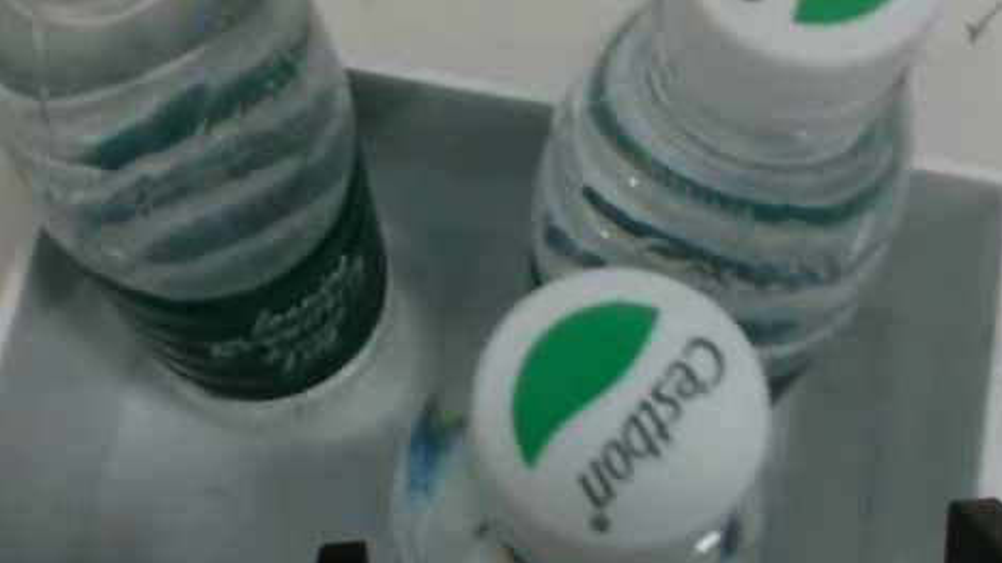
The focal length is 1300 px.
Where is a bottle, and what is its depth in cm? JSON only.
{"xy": [729, 151], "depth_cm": 17.4}
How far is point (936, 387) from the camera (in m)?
0.283
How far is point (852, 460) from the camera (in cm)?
32.3
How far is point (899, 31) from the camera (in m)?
0.151
